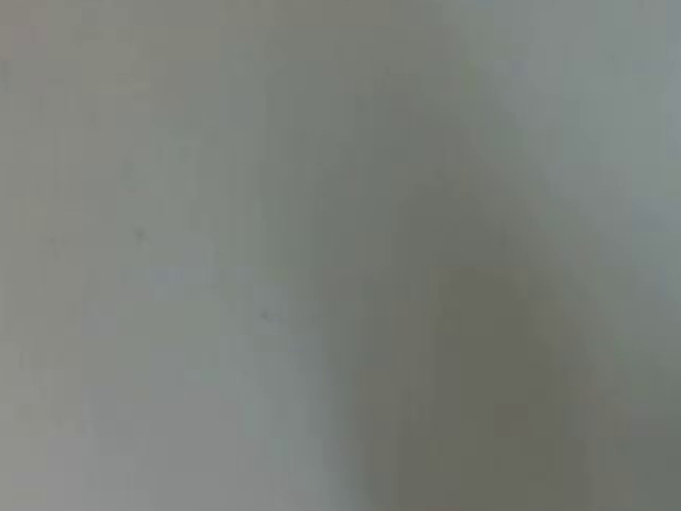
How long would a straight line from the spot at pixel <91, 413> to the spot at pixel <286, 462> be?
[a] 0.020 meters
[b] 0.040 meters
[a]
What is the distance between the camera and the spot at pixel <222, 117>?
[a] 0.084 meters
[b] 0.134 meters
[b]
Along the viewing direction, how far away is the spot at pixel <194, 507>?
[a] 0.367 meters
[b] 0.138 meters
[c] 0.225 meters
[b]
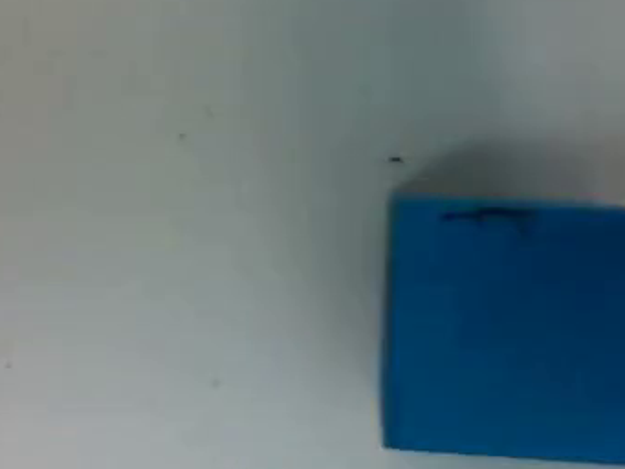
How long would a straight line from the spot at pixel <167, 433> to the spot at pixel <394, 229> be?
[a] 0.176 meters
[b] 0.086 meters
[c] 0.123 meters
[b]
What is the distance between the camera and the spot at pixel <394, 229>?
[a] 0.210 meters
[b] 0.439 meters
[a]
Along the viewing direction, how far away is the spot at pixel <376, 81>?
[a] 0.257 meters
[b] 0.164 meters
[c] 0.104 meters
[a]
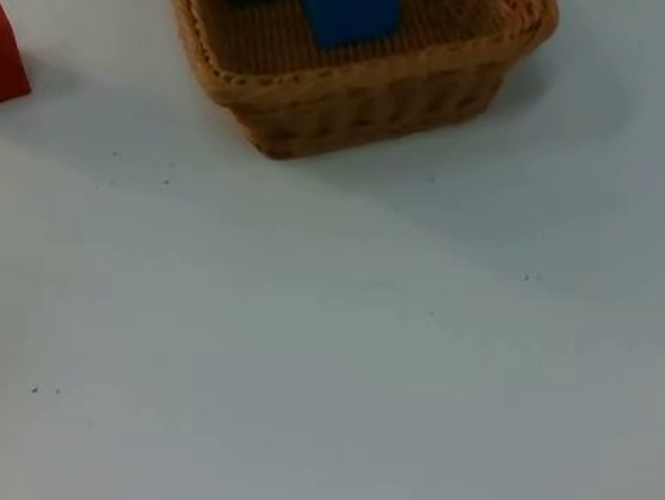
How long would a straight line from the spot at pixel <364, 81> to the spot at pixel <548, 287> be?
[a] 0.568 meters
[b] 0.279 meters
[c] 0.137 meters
[c]
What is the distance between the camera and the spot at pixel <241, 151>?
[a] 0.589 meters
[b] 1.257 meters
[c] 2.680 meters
[a]
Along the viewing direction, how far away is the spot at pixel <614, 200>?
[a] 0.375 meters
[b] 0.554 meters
[b]
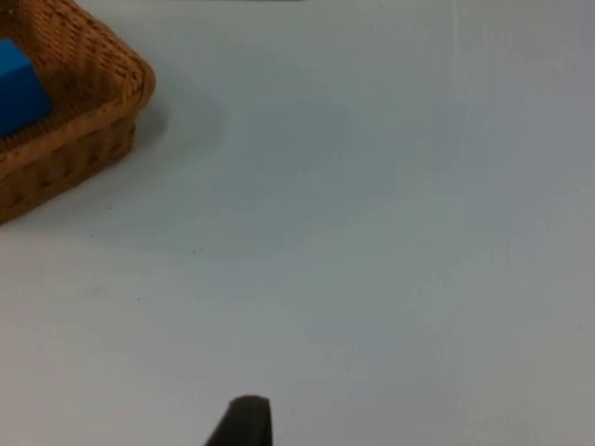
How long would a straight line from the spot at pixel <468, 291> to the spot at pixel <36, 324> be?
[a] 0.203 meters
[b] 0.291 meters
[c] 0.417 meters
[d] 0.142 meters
[b]
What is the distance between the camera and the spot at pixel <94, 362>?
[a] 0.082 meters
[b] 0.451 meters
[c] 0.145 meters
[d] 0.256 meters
[b]
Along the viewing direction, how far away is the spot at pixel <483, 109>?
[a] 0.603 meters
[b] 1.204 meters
[a]
